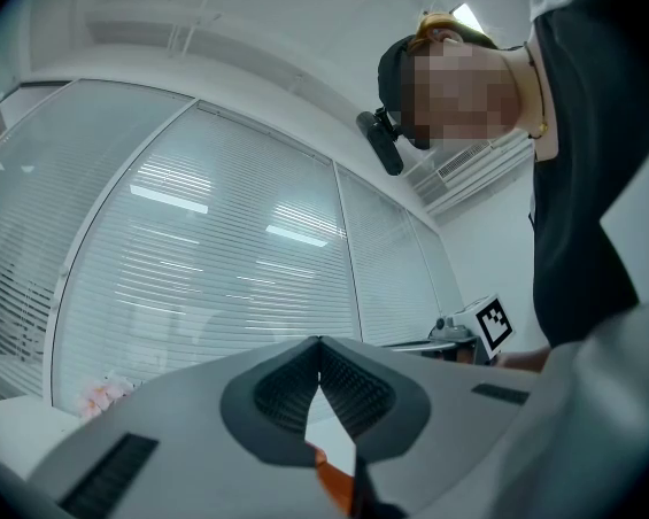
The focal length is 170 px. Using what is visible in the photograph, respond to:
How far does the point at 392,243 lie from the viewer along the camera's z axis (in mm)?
1305

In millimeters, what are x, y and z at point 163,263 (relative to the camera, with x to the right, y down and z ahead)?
(-486, 19, 407)

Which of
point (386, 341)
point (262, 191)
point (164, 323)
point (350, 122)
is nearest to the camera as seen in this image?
point (164, 323)

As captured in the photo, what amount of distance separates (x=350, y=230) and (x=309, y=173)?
44.7cm

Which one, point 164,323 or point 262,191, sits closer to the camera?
point 164,323

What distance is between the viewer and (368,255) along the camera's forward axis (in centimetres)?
104.3

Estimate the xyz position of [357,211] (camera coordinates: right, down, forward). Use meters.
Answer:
(0.235, -0.333, 1.177)

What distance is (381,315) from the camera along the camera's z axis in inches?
35.99

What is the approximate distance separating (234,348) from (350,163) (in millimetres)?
1537

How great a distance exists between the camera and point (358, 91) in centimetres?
137.3

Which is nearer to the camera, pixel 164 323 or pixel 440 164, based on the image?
pixel 164 323

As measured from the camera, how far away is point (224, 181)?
0.637 m

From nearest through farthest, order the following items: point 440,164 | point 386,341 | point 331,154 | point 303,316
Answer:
point 303,316 → point 386,341 → point 331,154 → point 440,164

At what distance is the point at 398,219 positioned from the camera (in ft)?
5.222

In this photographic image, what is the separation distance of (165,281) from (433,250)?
2415 mm

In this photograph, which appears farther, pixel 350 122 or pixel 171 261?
pixel 350 122

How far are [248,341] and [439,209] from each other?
3.082 metres

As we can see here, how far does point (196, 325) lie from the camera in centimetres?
41.7

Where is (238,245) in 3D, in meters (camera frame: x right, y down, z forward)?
(-0.315, -0.051, 0.590)

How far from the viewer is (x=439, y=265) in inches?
75.37

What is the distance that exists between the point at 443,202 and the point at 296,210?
2.622 m

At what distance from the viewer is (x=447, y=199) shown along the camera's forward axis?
2.303m

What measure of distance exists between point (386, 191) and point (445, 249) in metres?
1.580
